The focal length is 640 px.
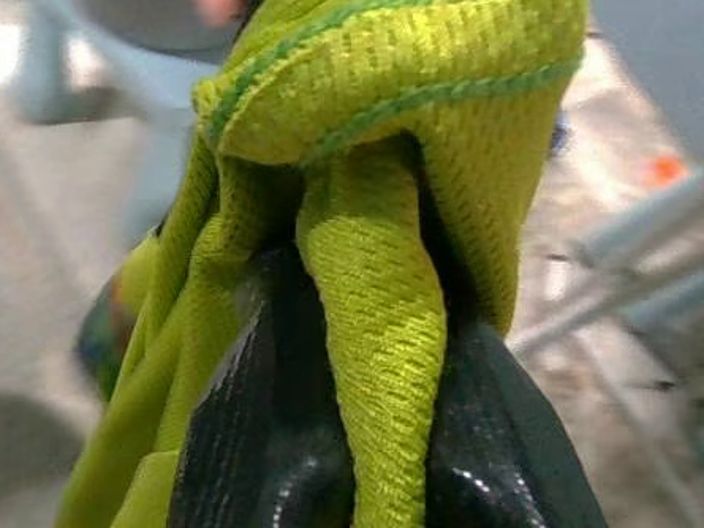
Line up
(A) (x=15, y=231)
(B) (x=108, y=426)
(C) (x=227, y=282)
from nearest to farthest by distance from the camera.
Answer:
(C) (x=227, y=282), (B) (x=108, y=426), (A) (x=15, y=231)

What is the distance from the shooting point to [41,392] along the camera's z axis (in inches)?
31.21

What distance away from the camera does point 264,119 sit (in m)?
0.061

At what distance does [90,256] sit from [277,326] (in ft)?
2.916

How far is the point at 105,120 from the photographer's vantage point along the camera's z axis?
97.5 centimetres

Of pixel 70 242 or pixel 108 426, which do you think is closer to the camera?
pixel 108 426

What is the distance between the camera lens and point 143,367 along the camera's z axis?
0.120m

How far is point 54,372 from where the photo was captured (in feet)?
2.646

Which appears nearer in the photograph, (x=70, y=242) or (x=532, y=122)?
(x=532, y=122)

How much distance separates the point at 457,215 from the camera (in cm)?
6.8

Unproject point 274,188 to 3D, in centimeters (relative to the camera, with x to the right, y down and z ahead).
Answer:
(-0.9, -0.9, 7.8)

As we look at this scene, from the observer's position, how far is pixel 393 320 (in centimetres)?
6.1

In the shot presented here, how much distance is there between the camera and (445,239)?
7.1 centimetres

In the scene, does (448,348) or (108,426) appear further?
(108,426)

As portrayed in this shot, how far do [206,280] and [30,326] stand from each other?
2.712 ft

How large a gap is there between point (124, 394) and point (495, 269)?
83 millimetres

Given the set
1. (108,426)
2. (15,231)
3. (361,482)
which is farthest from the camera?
(15,231)

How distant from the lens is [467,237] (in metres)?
0.071

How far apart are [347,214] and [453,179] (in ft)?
0.036

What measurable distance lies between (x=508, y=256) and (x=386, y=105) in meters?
0.027

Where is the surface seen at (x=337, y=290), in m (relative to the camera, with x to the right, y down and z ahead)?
(-0.001, 0.002, 0.062)

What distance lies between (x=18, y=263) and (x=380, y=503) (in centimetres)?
90.4

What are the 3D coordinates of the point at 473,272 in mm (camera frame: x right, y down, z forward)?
(14, 1, 75)
